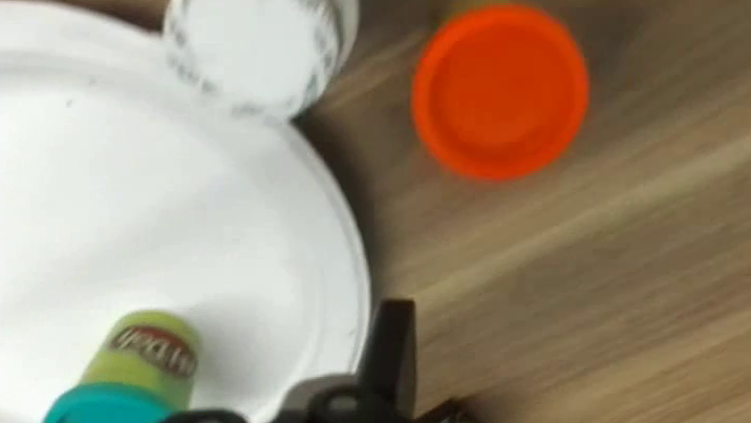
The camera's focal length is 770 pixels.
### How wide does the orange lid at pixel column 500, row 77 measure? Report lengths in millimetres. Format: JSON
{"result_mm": 50}

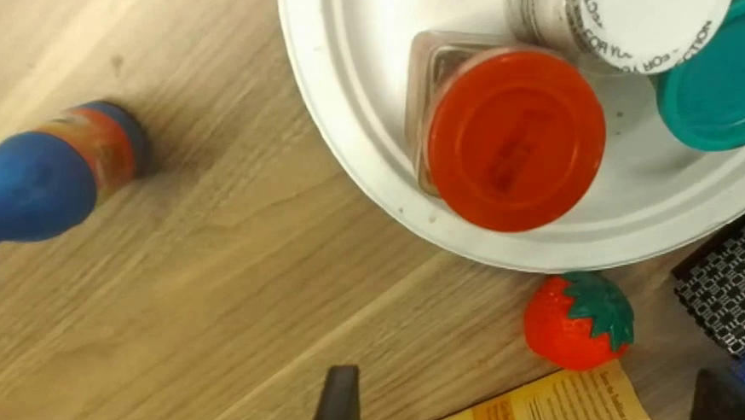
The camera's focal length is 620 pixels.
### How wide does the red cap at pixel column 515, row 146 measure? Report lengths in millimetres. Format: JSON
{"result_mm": 43}

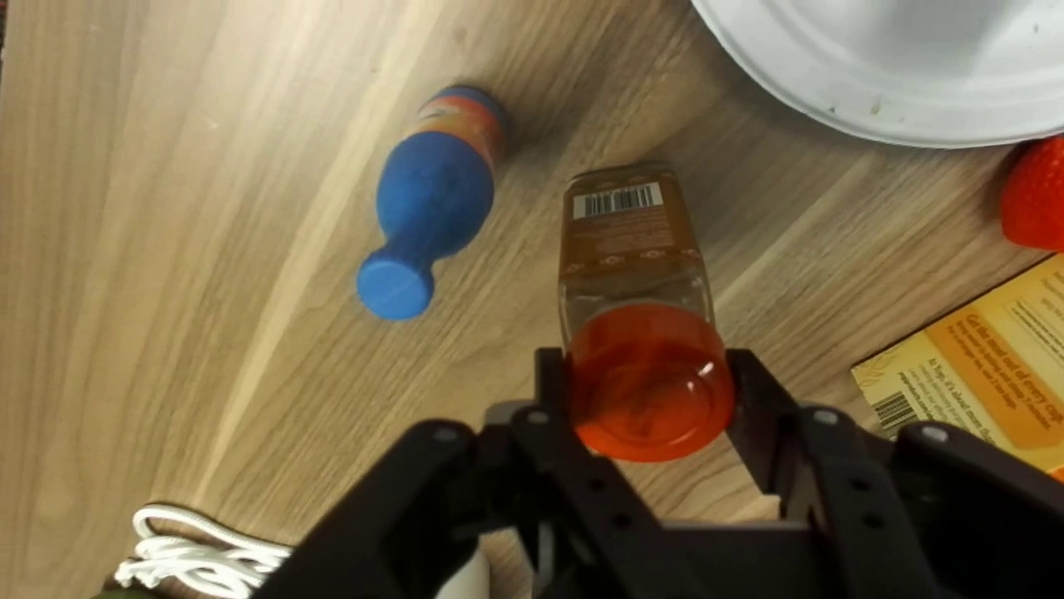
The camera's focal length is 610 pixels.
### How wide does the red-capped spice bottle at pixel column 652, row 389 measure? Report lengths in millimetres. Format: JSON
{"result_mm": 42}

